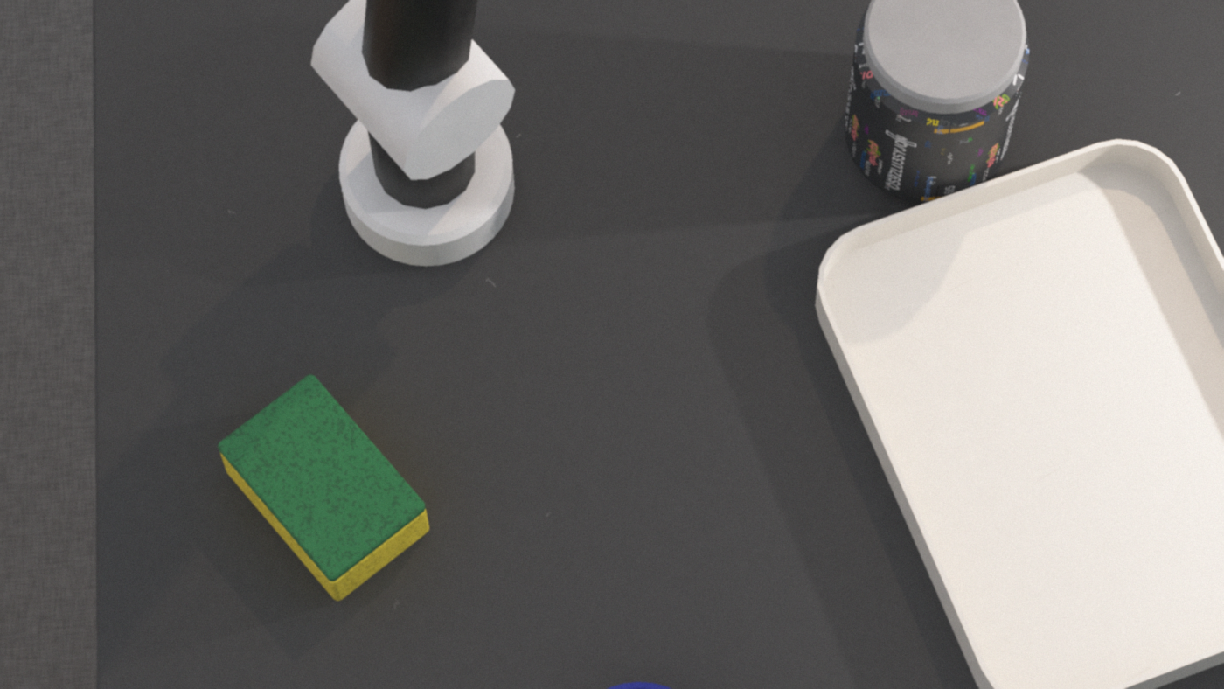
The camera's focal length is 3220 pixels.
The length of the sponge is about 10 cm.
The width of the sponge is 7 cm.
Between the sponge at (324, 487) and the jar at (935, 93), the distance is 37 cm.
